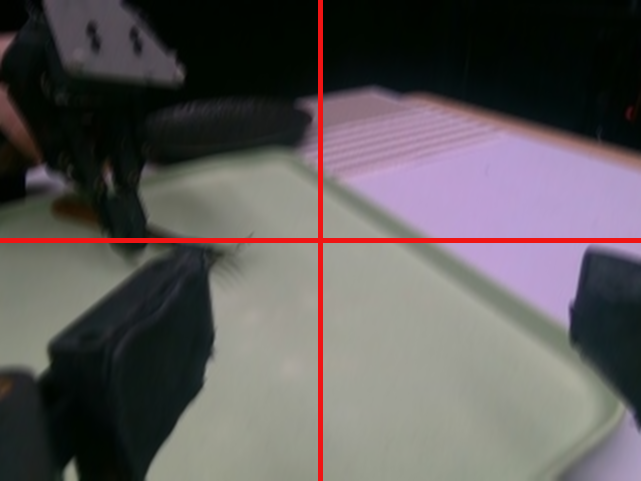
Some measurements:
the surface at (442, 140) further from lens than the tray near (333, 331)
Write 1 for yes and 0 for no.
1
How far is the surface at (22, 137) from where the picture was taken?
Roughly 290 mm
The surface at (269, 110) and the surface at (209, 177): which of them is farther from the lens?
The surface at (269, 110)
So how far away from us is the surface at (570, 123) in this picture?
Roughly 1645 mm
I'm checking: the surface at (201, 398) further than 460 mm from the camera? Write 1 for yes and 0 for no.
0
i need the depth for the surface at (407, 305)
Roughly 241 mm
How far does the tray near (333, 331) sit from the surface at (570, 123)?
Roughly 1800 mm
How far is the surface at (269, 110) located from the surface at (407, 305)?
Roughly 410 mm
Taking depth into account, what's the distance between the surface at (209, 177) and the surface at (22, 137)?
Roughly 156 mm
